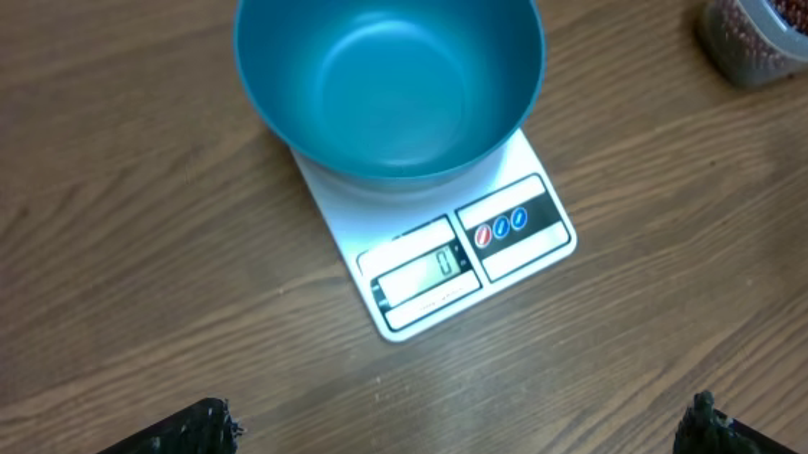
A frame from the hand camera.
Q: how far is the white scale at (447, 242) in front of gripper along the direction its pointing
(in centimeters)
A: 21.6
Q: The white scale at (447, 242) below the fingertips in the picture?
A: no
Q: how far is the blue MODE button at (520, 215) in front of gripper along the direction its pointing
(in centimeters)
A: 23.5
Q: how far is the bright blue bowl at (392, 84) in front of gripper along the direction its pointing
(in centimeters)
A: 26.0
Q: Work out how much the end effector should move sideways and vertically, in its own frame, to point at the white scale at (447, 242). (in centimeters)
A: 1.0 to the left, 5.6 down
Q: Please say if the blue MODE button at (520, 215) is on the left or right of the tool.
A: right
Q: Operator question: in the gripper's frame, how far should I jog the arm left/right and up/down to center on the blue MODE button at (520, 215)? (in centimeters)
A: 4.0 to the right, 4.3 down
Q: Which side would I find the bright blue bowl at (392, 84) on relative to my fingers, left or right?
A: left
